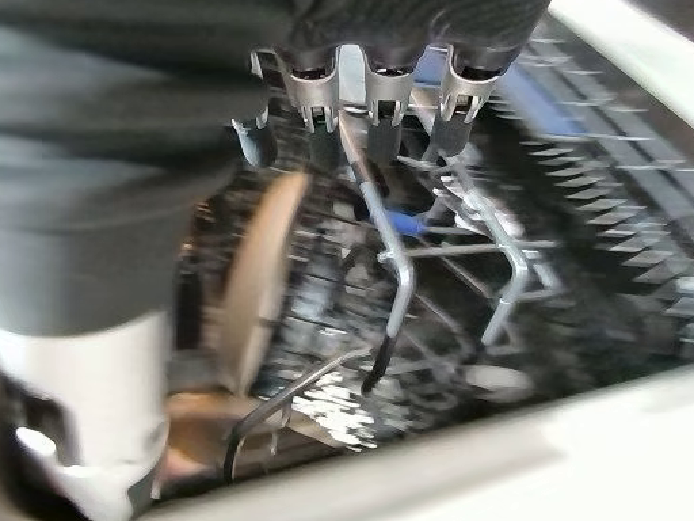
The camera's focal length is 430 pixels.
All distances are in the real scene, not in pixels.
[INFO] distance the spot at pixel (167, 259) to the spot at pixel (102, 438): 1.5 inches
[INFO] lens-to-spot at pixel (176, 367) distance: 7.1 inches
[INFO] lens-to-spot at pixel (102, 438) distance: 3.0 inches
